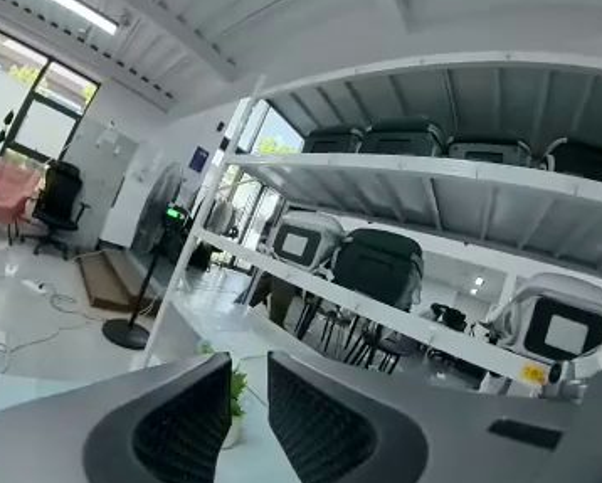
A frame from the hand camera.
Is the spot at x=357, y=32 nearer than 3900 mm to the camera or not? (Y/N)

Y.

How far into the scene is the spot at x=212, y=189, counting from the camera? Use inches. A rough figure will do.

50 in.

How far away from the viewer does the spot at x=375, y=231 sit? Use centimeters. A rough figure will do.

94 cm.

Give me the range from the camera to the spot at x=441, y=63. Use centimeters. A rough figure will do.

73 cm.

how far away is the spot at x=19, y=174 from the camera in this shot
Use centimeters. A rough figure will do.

184 cm.

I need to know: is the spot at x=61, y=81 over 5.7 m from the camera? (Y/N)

N.

